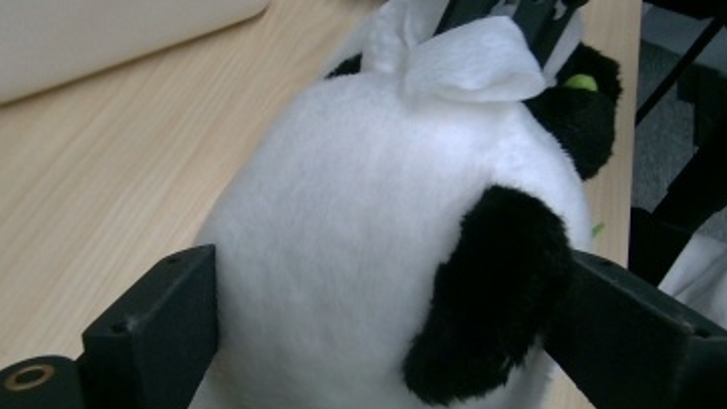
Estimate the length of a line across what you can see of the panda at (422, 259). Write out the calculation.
Actual span: about 7.7 cm
Edges: (212, 213), (568, 291)
Apparent span = sqrt((568 - 212)^2 + (291 - 213)^2) = 364 px
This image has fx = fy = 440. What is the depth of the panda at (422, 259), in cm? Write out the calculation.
Distance = focal length * actual span / apparent span = 440 * 7.7 / 364 = 9.3 cm
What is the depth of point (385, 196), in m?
0.101
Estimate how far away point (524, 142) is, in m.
0.085
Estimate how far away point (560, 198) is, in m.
0.085
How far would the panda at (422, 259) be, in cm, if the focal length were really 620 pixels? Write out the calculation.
Distance = focal length * actual span / apparent span = 620 * 7.7 / 364 = 13.1 cm
